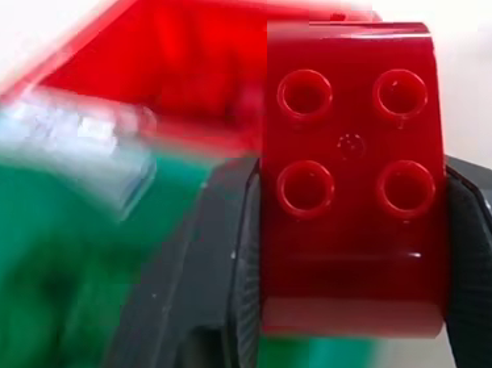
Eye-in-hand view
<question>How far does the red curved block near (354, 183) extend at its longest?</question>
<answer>About 2.1 inches.</answer>
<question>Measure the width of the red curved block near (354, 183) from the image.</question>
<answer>About 1.1 inches.</answer>
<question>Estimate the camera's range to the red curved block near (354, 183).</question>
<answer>About 3.3 inches.</answer>
